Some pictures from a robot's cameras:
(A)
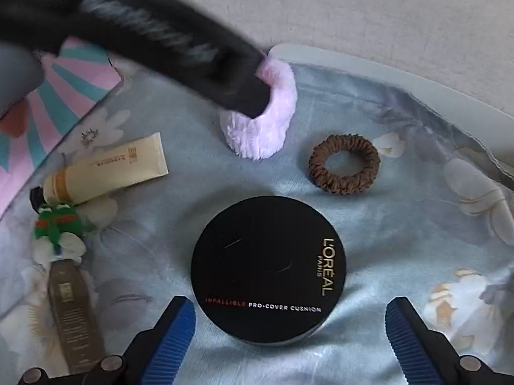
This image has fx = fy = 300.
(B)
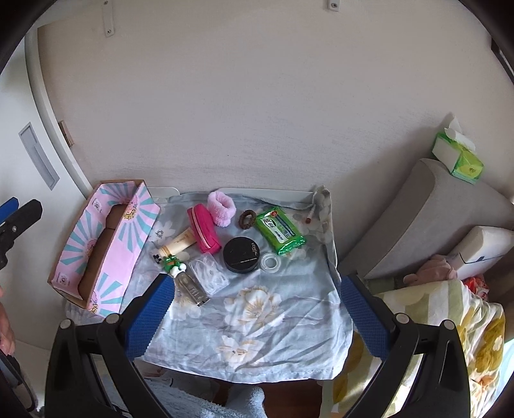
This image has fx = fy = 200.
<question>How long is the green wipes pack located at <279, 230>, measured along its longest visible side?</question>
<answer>4.1 inches.</answer>
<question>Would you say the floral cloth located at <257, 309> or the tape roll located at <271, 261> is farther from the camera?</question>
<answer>The tape roll.</answer>
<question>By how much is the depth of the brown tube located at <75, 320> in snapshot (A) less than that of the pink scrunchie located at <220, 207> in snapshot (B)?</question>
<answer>10.5 inches.</answer>
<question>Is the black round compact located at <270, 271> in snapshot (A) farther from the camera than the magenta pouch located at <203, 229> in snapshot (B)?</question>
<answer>No.</answer>
